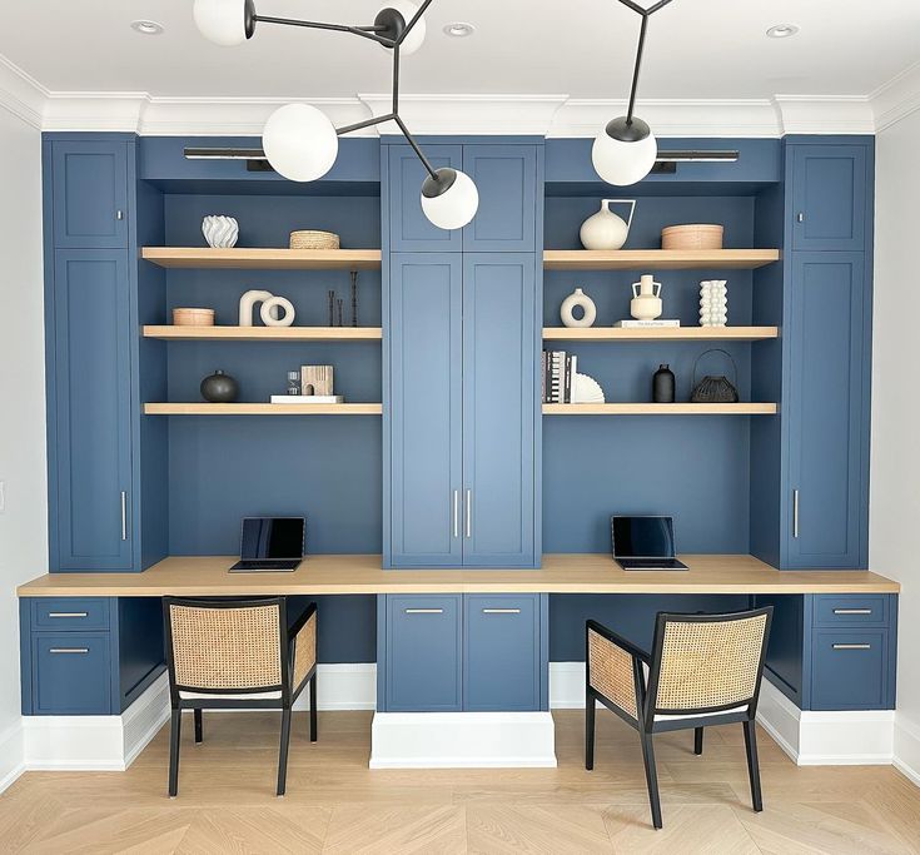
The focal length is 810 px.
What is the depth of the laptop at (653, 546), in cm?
395.9
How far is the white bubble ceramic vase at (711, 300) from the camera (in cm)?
389.5
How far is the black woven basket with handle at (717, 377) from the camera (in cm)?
393.2
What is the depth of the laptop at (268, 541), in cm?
391.6
